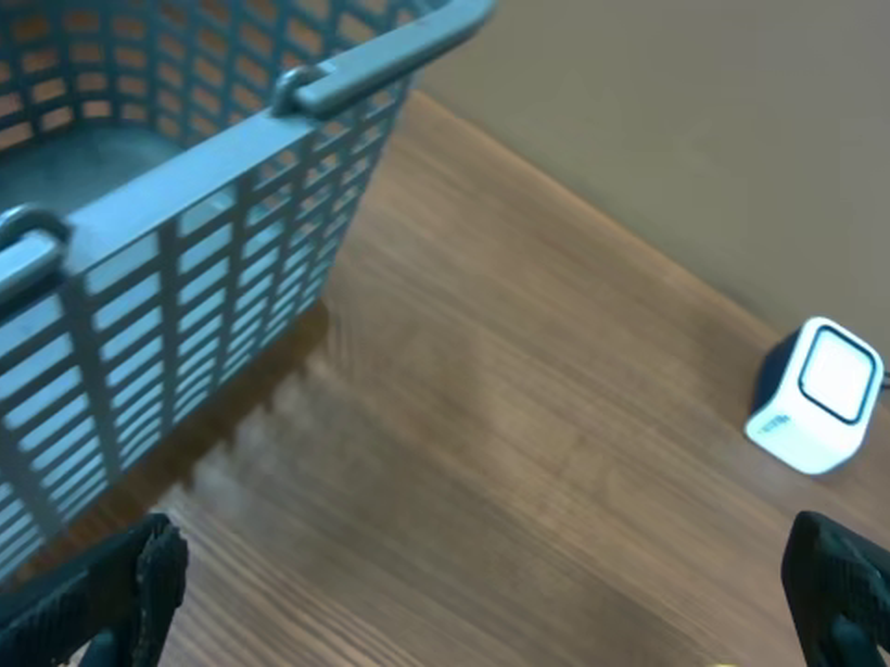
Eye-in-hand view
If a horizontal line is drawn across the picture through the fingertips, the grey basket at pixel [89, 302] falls above it.
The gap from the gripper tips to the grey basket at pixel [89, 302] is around 16 cm.
